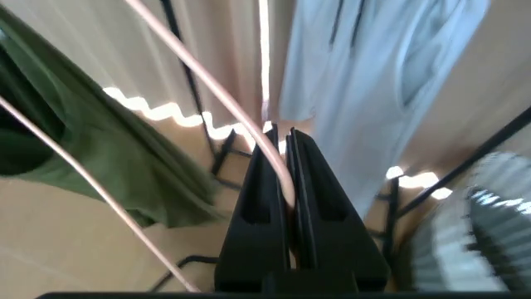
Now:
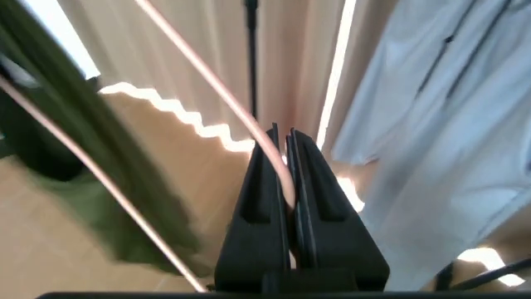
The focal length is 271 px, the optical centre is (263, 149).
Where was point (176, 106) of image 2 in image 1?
[118, 95]
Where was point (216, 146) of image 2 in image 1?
[170, 126]
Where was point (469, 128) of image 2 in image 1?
[366, 72]
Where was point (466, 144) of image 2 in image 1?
[367, 87]
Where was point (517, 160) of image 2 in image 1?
[397, 96]
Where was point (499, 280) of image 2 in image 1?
[433, 195]
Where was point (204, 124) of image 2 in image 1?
[151, 108]
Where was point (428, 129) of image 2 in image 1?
[343, 77]
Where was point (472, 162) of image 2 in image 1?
[372, 102]
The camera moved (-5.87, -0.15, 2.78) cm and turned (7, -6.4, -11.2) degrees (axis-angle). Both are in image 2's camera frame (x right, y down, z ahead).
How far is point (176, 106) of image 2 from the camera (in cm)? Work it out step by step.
In image 1: (118, 95)
Lens distortion: small
Without the rotation = (118, 95) rotated by (-7, 6.4, 11.2) degrees = (166, 108)
Shift in x = 166 - 176 = -10 px
Pixels from centre = 166 - 263 = -97 px
Depth = (focal length * move right - pixels from centre * move ahead) / shift = (271 * (-5.87) - (-97) * 2.78) / (-10) = (-1590.77 - (-269.66)) / (-10) = -1321.11 / (-10) = 132.1 cm
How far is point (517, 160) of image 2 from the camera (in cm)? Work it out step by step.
In image 1: (397, 96)
Lens distortion: small
Without the rotation = (397, 96) rotated by (-7, 6.4, 11.2) degrees = (440, 159)
Shift in x = 440 - 517 = -77 px
Pixels from centre = 440 - 263 = 177 px
Depth = (focal length * move right - pixels from centre * move ahead) / shift = (271 * (-5.87) - 177 * 2.78) / (-77) = (-1590.77 - 492.06) / (-77) = -2082.83 / (-77) = 27.0 cm
